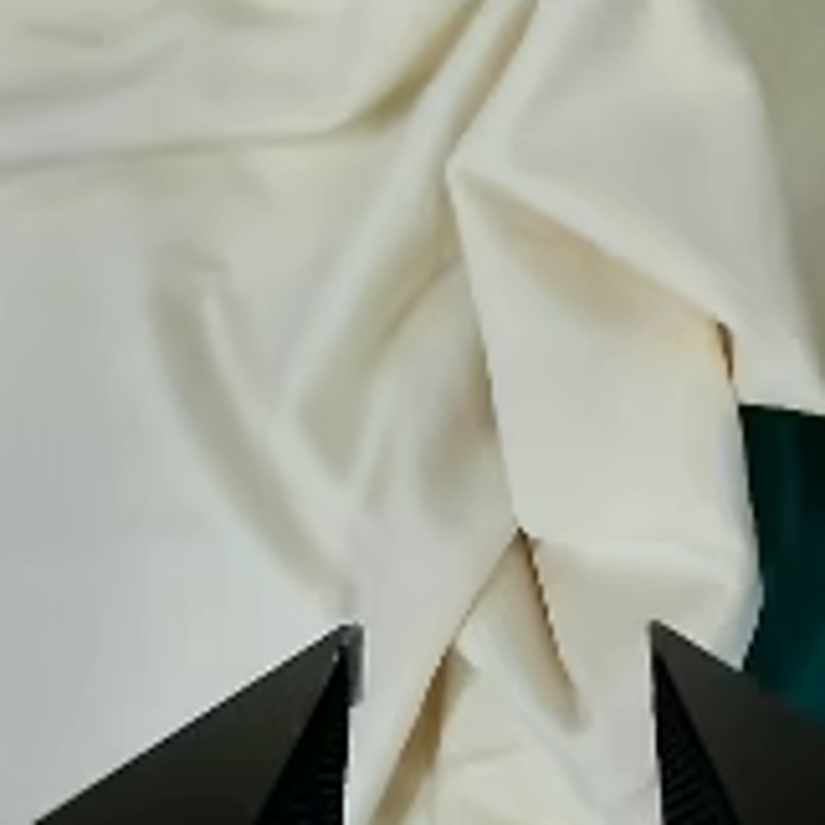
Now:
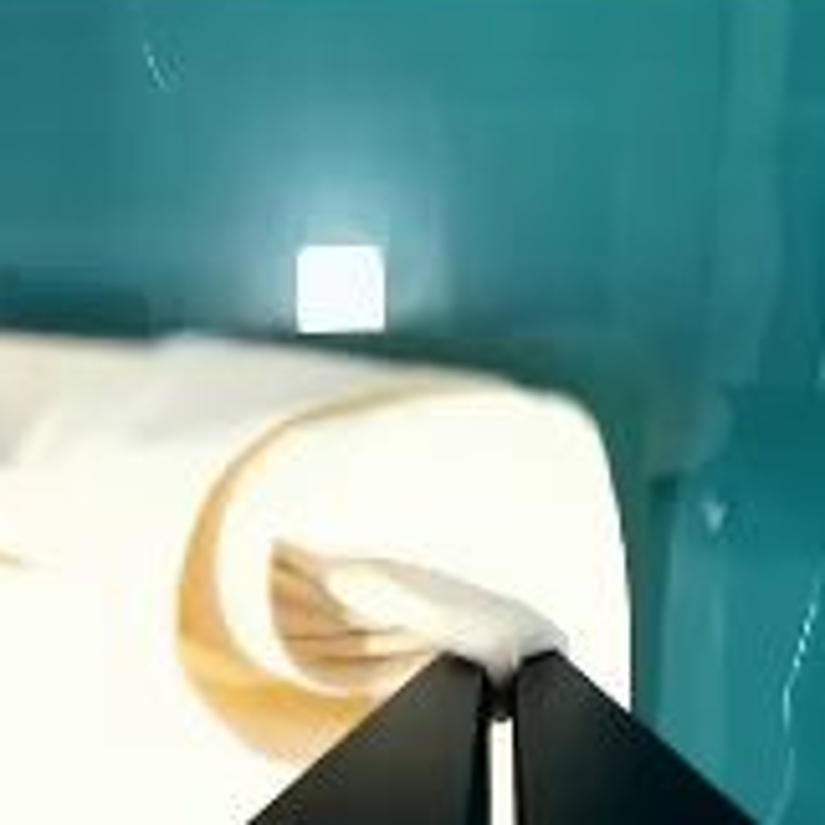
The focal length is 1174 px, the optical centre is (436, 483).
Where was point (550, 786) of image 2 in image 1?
on the gripper
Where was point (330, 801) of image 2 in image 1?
on the gripper
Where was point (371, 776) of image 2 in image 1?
on the gripper
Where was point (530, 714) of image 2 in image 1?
on the gripper
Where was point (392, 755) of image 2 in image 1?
on the gripper
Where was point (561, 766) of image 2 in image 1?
on the gripper
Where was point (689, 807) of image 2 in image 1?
on the gripper
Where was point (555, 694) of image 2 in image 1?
on the gripper
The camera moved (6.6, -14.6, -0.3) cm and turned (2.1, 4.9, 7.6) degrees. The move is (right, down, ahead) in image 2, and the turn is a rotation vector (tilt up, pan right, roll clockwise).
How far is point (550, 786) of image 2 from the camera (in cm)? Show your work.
In image 1: it moves with the camera, so can't triangulate
Estimated depth: about 11.7 cm
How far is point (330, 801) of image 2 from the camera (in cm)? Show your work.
In image 1: it moves with the camera, so can't triangulate
Estimated depth: about 11.1 cm
